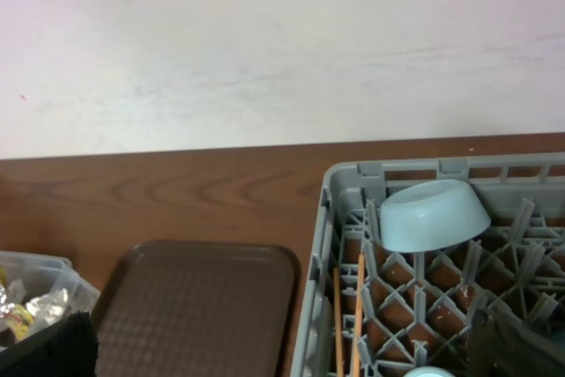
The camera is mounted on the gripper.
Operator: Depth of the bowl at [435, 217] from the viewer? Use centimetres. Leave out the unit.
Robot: 37.5
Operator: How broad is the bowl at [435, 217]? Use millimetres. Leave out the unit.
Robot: 104
